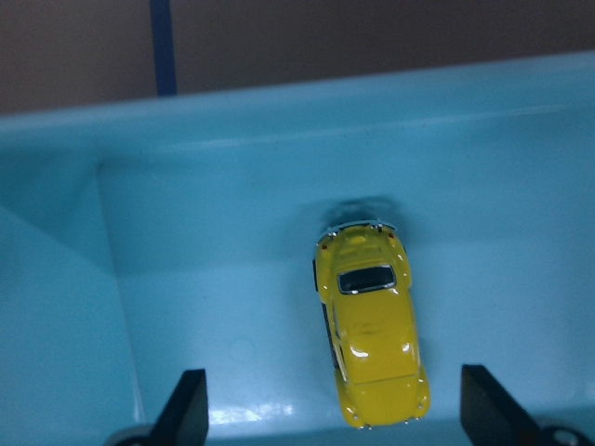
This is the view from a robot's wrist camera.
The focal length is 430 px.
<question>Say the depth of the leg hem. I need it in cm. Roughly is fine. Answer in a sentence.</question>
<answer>I can't find the leg hem in this picture.</answer>
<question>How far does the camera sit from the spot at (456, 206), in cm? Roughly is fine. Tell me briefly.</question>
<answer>Close to 22 centimetres.</answer>
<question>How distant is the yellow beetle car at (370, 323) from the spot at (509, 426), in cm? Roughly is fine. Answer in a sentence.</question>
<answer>My estimate is 9 centimetres.</answer>
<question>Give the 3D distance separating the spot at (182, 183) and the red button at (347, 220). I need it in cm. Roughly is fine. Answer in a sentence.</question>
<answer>I don't see any red button in this image.</answer>
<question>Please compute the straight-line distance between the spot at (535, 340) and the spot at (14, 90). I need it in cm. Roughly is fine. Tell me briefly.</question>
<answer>Estimated: 30 centimetres.</answer>
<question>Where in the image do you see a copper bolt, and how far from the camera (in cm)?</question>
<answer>The camera can't see the copper bolt from here.</answer>
